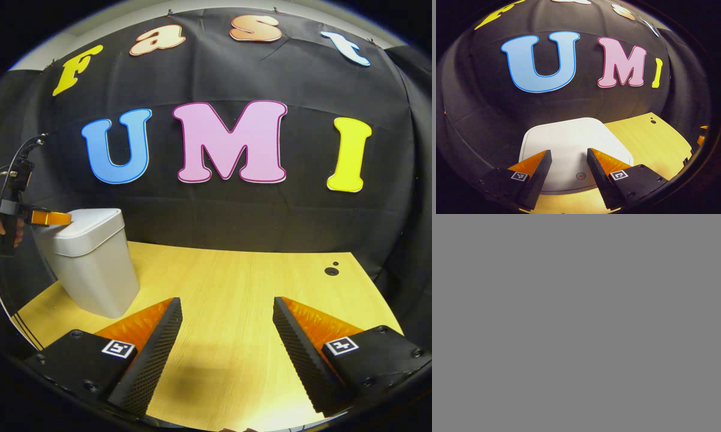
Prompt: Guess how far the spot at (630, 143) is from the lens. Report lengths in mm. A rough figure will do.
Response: 492 mm

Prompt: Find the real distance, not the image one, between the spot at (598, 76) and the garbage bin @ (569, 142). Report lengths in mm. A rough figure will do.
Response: 377 mm

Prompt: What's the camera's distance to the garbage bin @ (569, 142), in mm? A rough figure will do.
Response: 183 mm

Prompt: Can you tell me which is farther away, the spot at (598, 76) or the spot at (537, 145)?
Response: the spot at (598, 76)

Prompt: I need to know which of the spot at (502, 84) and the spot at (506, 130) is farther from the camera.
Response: the spot at (506, 130)

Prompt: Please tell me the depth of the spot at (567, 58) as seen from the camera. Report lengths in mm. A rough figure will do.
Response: 350 mm

